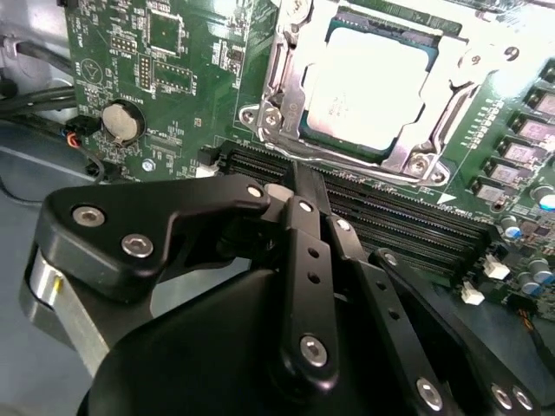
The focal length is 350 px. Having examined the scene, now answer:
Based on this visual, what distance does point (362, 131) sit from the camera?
0.149m

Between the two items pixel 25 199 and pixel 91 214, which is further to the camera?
pixel 25 199

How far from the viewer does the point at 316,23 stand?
13.2 cm

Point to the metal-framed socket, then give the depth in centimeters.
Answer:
(277, 94), 15.1 centimeters

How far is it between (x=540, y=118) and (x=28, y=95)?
0.258 meters

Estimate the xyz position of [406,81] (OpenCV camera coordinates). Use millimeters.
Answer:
(51, -49, 134)

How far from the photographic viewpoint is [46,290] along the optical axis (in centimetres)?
7.3

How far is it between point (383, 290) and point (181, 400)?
58 mm

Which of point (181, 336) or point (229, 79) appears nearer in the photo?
point (181, 336)

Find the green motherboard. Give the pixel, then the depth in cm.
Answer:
(173,70), 16.2 cm

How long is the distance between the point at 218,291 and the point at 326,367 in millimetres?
28

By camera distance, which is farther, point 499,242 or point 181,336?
point 499,242

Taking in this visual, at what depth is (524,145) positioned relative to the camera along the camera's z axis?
0.137 metres

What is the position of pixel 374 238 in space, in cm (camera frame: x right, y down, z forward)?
(5.3, 1.8, 18.6)

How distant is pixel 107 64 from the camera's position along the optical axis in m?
0.169

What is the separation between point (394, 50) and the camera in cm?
12.9

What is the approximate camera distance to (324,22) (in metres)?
0.131

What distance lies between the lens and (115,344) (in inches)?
2.29

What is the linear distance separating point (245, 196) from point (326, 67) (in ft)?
0.225

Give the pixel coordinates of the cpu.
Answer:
(368, 86)
